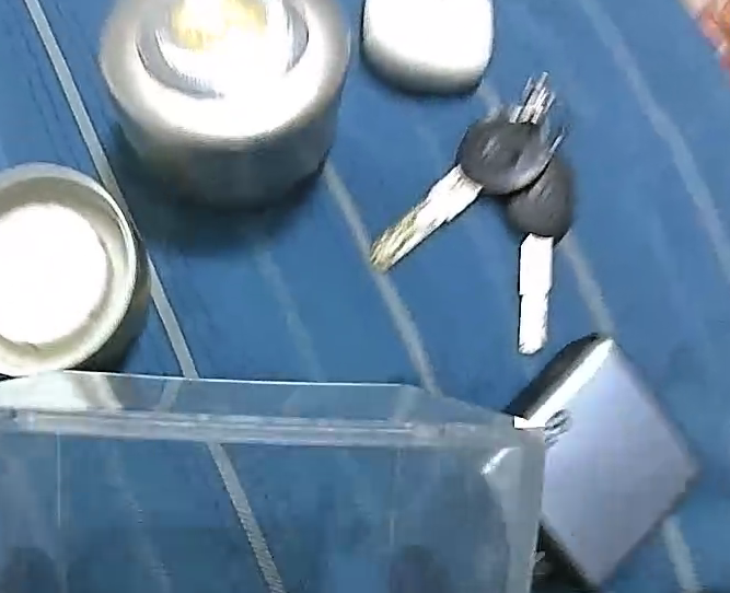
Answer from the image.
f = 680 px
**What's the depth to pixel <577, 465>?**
20.2 cm

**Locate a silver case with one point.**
<612, 473>

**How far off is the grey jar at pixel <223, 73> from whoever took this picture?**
17.7 cm

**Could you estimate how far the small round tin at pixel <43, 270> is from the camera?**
18.8 cm

